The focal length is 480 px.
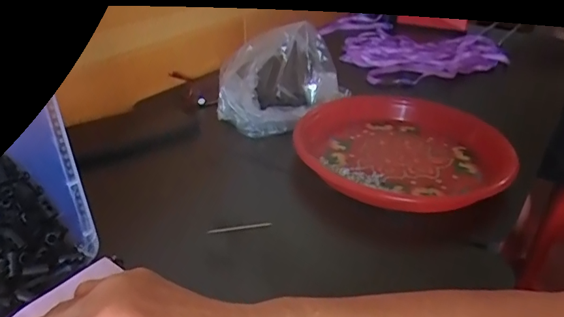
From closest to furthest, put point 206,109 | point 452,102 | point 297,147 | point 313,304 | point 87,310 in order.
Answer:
point 87,310 → point 313,304 → point 297,147 → point 206,109 → point 452,102

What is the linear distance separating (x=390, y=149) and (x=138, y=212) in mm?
362

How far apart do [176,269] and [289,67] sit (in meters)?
0.332

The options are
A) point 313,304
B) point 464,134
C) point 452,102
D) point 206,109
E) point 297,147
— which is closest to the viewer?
point 313,304

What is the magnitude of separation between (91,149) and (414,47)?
517mm

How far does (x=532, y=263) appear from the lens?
1.262 meters

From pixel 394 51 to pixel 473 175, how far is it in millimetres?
346

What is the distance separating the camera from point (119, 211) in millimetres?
695

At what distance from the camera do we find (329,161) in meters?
0.536

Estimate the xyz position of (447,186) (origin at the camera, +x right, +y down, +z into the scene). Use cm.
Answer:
(17.2, 2.9, 50.2)

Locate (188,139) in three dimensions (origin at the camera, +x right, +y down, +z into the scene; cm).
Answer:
(-11.6, -2.4, 60.0)

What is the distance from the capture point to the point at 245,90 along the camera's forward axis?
0.554m

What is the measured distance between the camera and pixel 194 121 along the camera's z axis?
591mm

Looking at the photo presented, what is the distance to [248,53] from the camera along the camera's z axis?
1.855 ft

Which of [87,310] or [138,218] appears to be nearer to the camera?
[87,310]

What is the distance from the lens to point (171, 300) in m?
0.227

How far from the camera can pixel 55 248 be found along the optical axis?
0.376m

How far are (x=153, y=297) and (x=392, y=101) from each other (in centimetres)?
46.5

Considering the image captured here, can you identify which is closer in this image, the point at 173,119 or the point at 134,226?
the point at 173,119

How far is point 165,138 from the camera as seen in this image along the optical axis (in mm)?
618

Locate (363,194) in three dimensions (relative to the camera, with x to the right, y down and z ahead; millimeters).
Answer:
(78, 34, 460)

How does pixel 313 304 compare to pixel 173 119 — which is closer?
pixel 313 304

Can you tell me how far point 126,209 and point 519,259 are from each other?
3.411 ft
